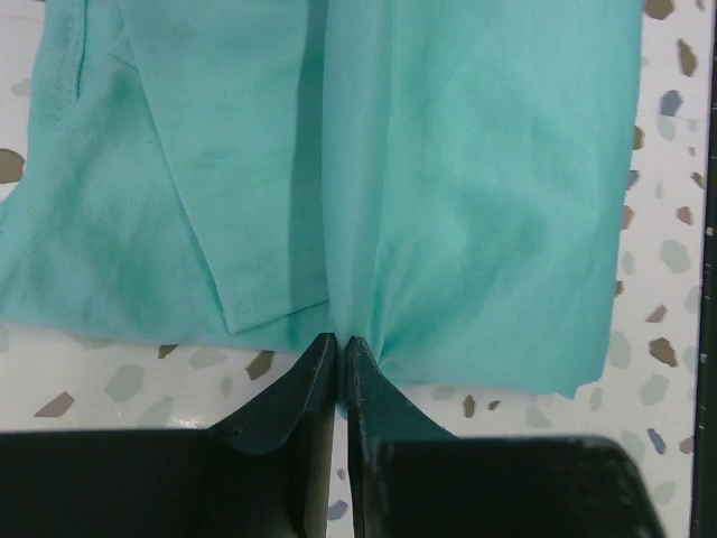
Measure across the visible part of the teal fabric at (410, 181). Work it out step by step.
Real size ~ 25.5 cm
Edges: (29, 150), (622, 199)
Size in the image = sqrt((622 - 29)**2 + (199 - 150)**2) = 595 px
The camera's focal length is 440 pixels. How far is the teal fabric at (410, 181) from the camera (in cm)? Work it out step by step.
Depth = focal length * real size / size in the image = 440 * 25.5 / 595 = 18.9 cm
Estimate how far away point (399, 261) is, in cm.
18.4
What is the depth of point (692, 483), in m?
0.228
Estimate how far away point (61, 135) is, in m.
0.160
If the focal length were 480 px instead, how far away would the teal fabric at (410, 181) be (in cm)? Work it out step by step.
Depth = focal length * real size / size in the image = 480 * 25.5 / 595 = 20.6 cm
